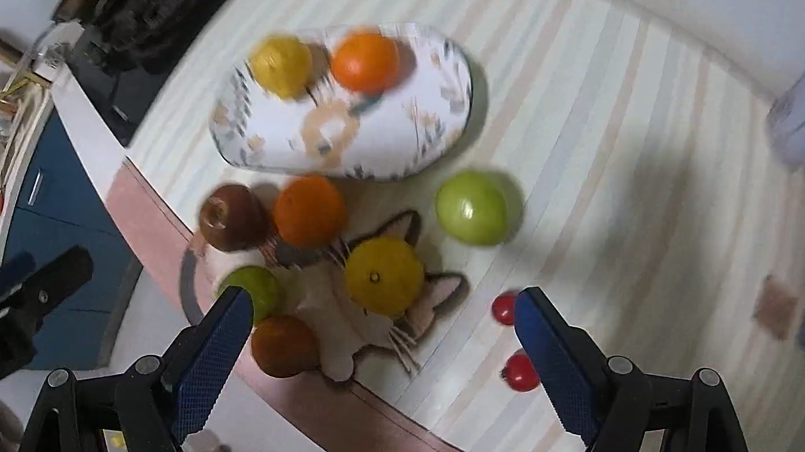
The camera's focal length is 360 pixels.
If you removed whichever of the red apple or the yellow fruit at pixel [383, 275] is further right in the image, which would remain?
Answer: The red apple
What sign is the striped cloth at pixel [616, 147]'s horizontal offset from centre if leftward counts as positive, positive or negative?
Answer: Negative
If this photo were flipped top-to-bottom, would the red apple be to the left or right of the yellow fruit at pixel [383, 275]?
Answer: Left
